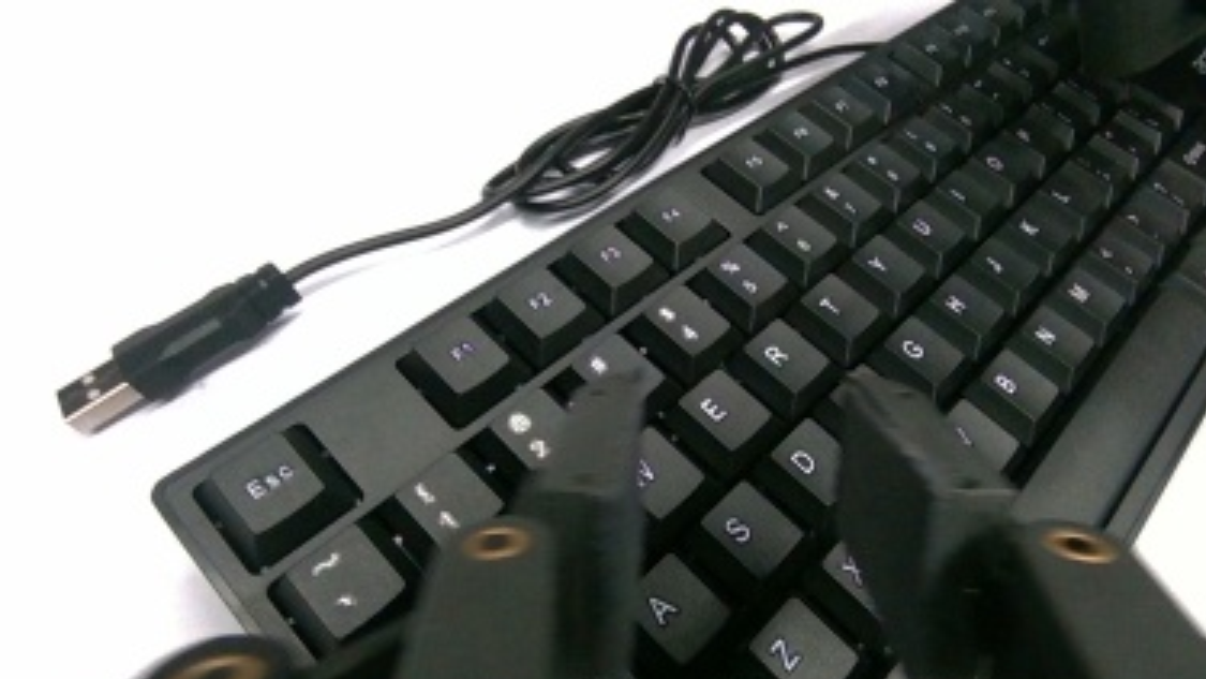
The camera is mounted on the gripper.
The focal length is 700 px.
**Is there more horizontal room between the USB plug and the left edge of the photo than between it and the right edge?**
no

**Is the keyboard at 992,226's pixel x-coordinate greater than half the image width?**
yes

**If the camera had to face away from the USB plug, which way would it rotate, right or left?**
right

